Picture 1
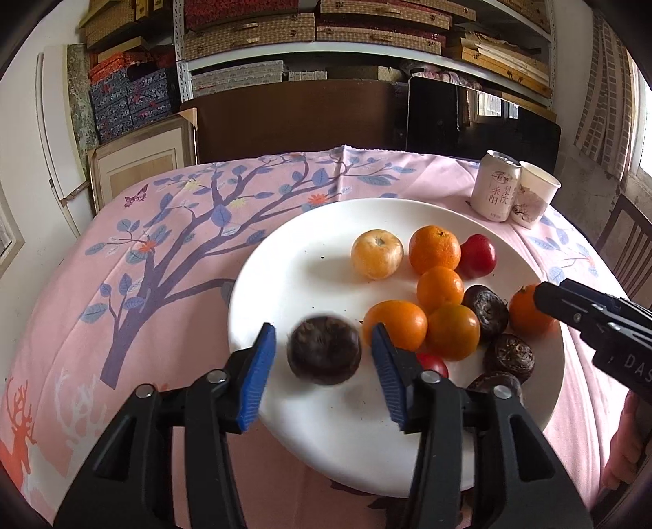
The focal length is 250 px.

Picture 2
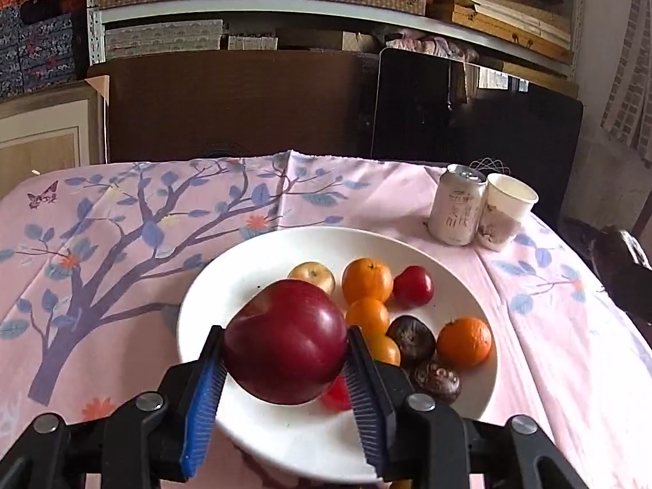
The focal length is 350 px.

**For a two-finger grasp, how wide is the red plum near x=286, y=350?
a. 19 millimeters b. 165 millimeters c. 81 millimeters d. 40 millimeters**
d

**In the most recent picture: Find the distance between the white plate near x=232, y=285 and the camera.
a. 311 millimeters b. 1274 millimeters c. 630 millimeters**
a

